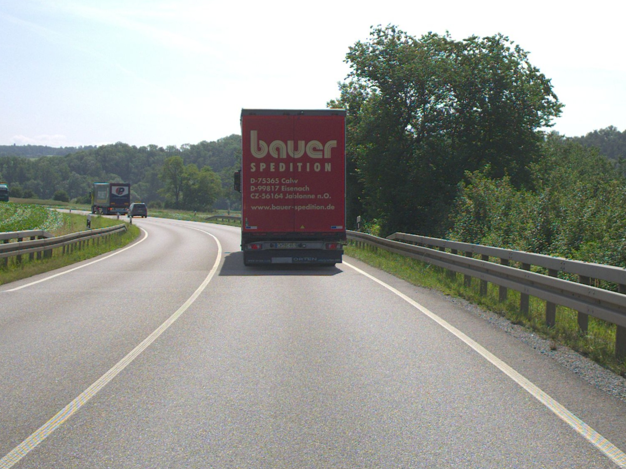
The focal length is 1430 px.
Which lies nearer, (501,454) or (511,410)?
(501,454)

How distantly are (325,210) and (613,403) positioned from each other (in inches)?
924

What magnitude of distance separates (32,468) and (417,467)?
2.20 meters

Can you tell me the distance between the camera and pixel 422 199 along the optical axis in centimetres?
6000

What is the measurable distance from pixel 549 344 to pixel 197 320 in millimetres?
4966

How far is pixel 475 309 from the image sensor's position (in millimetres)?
20237

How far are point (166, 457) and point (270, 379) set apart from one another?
12.5 ft

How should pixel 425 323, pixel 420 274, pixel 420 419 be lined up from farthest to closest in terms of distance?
pixel 420 274 > pixel 425 323 > pixel 420 419

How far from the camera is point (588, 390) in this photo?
11.5 metres

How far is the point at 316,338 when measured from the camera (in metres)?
15.9

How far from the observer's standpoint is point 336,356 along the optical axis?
14.2 meters

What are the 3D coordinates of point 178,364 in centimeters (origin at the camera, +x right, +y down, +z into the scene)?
(-126, 121, 1337)

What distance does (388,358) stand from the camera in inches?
548

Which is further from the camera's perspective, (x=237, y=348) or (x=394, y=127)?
(x=394, y=127)

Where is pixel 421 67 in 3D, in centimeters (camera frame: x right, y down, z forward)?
(442, -678, 5804)

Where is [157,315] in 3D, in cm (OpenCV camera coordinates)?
(-207, 107, 1911)

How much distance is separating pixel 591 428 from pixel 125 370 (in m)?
4.88

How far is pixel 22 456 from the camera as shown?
337 inches

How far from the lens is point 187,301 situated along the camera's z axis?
21962mm

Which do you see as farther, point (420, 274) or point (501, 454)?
point (420, 274)

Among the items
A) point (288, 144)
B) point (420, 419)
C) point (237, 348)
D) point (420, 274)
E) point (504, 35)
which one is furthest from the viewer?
point (504, 35)

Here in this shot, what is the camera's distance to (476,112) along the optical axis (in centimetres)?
5762

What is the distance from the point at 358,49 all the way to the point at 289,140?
1089 inches
